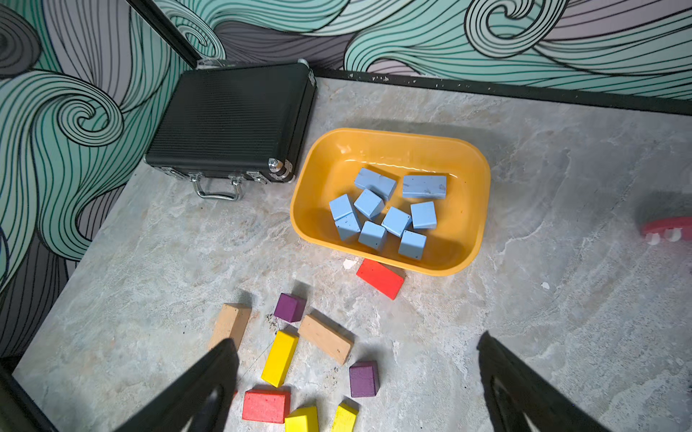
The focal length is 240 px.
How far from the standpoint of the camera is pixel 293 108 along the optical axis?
16.36 inches

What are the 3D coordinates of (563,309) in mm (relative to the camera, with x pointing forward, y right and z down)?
(283, 246, 104)

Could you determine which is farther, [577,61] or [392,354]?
[577,61]

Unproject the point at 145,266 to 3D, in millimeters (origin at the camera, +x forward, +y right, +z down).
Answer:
(448, -382, 93)

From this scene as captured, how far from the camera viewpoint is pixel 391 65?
0.47 m

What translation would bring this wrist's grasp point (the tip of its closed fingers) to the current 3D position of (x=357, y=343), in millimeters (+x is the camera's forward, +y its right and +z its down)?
(227, 7, 111)

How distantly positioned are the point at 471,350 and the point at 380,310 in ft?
0.38

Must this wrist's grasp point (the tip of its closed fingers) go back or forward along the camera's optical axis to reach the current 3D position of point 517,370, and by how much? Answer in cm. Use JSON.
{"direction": "back", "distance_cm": 2.1}

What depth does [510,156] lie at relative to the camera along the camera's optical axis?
35.5 cm

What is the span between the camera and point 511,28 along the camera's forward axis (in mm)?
345

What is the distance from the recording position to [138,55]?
0.57 meters

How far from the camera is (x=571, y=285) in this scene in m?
0.29

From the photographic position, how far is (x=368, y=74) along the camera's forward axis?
493 millimetres

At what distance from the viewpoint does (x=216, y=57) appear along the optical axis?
0.63 m

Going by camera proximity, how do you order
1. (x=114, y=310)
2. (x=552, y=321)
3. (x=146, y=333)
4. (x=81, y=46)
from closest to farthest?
(x=552, y=321) → (x=146, y=333) → (x=114, y=310) → (x=81, y=46)

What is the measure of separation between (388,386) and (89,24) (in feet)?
2.69

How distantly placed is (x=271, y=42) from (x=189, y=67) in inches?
12.29

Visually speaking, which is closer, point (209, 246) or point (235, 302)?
point (235, 302)

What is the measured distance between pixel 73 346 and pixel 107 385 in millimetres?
115

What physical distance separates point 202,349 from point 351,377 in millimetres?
243

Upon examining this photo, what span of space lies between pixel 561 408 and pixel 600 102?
0.48 metres

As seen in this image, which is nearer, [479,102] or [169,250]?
[479,102]

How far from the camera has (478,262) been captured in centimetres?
31.8

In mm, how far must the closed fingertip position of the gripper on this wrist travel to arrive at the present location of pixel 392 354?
248

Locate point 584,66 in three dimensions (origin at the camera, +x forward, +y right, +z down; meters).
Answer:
(0.346, 0.333, -0.197)

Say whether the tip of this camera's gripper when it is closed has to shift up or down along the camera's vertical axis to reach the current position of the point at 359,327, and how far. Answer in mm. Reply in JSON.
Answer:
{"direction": "down", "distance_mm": 92}

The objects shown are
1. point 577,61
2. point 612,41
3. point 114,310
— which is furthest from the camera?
point 114,310
